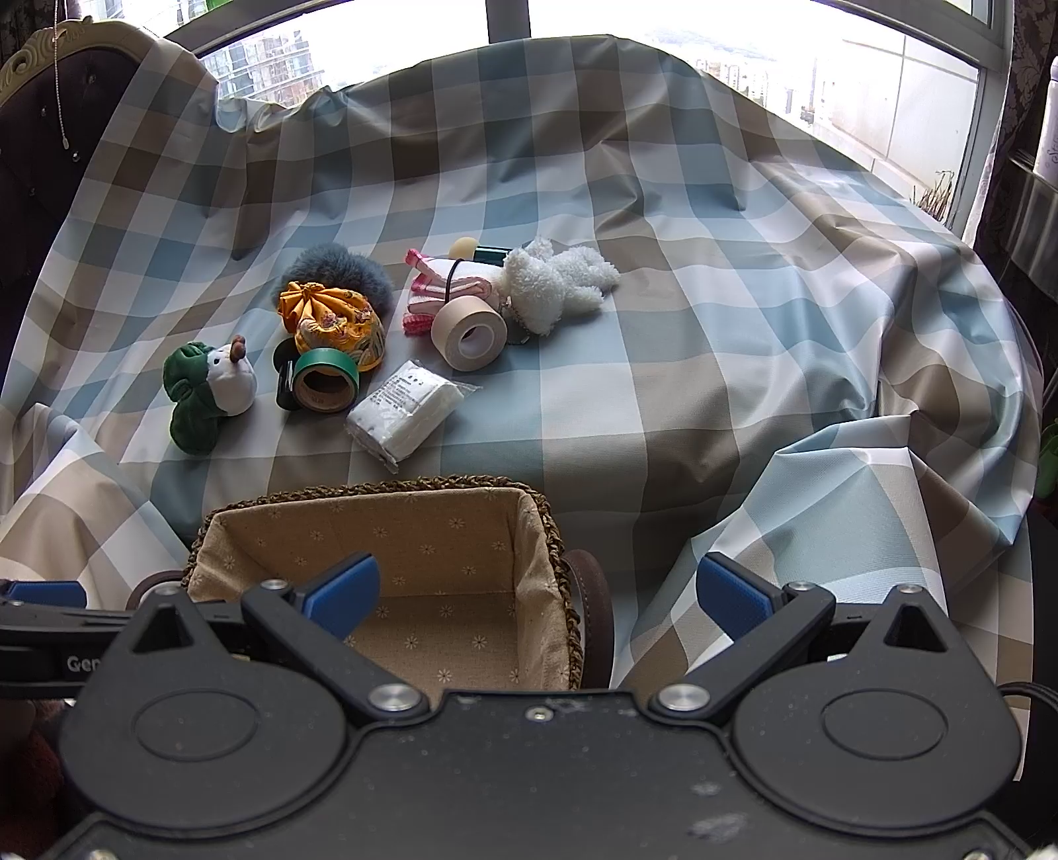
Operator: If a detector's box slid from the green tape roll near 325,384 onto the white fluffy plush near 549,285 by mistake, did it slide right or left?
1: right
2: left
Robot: 1
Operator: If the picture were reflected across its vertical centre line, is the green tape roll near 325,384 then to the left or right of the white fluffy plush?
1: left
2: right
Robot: 2
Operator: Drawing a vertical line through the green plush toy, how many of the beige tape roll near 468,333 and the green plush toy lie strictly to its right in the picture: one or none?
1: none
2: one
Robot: 2
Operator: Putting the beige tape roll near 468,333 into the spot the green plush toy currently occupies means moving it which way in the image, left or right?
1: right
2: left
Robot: 2
